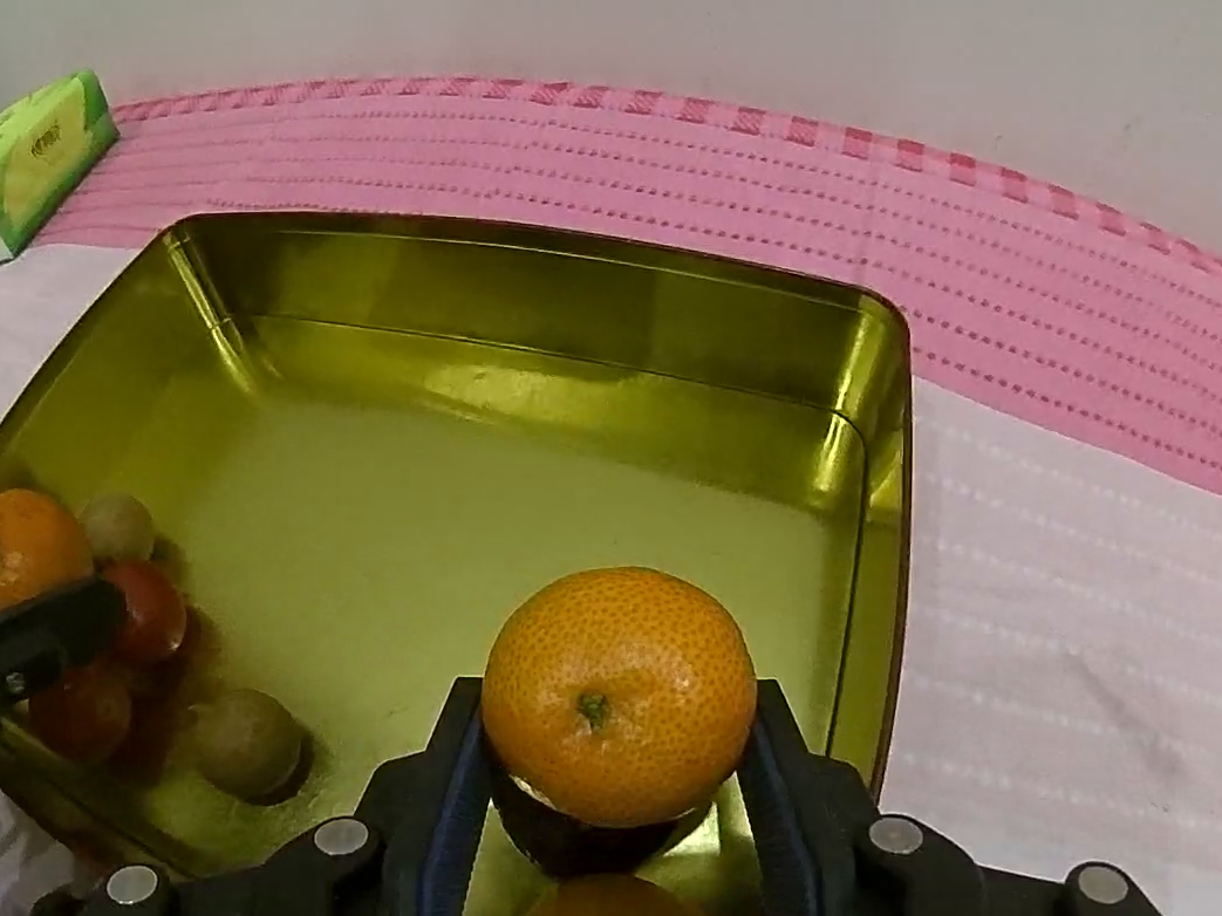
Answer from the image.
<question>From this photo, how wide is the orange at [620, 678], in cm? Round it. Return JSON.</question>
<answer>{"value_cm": 4}</answer>
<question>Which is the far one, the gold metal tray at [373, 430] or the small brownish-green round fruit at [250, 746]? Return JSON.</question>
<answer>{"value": "gold metal tray"}</answer>
